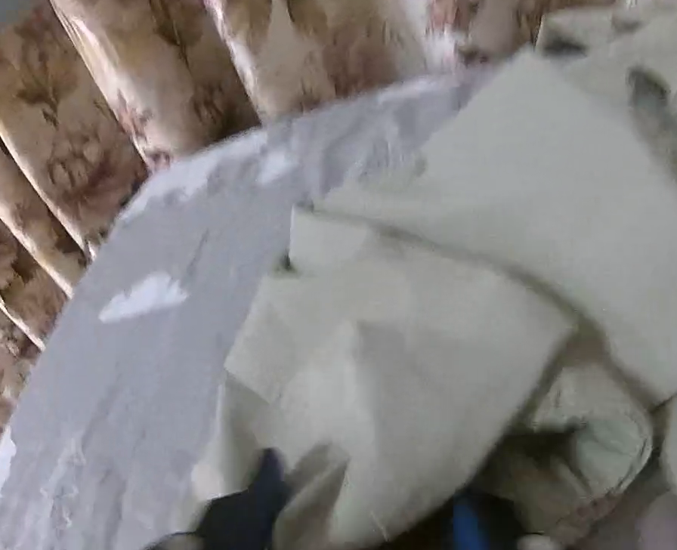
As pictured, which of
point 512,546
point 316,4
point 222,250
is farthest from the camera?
point 316,4

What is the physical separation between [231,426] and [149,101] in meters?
0.390

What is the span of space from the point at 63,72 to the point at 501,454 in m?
0.559

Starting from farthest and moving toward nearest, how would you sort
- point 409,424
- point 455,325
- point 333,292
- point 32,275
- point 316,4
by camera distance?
point 32,275 → point 316,4 → point 333,292 → point 455,325 → point 409,424

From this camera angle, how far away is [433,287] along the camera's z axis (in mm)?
125

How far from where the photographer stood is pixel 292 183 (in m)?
0.294

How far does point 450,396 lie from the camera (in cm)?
9.3

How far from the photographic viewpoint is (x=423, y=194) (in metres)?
0.172

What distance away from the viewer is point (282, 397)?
0.393 ft

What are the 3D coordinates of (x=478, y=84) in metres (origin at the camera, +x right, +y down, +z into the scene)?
(0.103, -0.147, 0.320)

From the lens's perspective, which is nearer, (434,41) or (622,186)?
(622,186)

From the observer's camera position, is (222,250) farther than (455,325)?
Yes

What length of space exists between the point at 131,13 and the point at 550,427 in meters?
0.474

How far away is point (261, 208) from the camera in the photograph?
28.5cm

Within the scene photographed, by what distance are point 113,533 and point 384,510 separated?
0.126 meters

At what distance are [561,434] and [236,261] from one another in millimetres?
194

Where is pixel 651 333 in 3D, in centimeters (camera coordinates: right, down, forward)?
(8.2, 1.3, 10.1)

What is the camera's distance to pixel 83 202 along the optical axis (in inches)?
18.96

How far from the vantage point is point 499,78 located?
17.8cm

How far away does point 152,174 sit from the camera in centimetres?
46.2

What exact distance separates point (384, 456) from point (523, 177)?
0.105m

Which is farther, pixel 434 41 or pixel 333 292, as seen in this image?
pixel 434 41

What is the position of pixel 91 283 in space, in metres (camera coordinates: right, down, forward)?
(-0.188, 0.001, 0.320)
